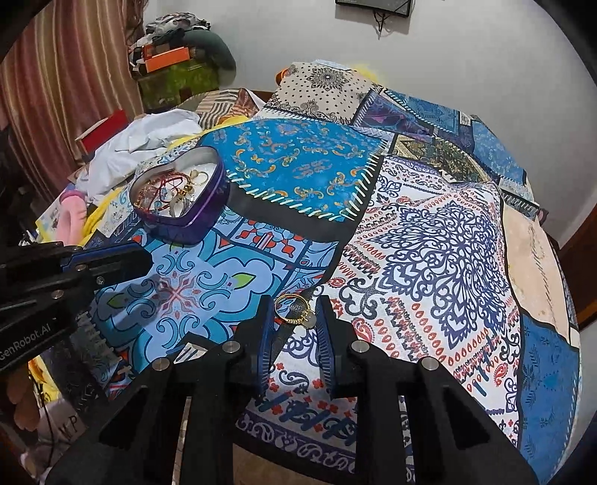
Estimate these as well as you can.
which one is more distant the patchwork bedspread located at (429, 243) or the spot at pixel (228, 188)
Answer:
spot at pixel (228, 188)
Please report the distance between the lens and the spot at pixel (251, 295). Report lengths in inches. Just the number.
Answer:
6.2
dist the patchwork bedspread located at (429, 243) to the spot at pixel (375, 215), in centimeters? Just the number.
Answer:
7.1
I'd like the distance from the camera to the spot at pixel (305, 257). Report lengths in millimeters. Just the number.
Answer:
177
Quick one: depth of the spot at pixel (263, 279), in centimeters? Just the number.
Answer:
16.6
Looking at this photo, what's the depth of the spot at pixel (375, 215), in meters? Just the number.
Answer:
0.203
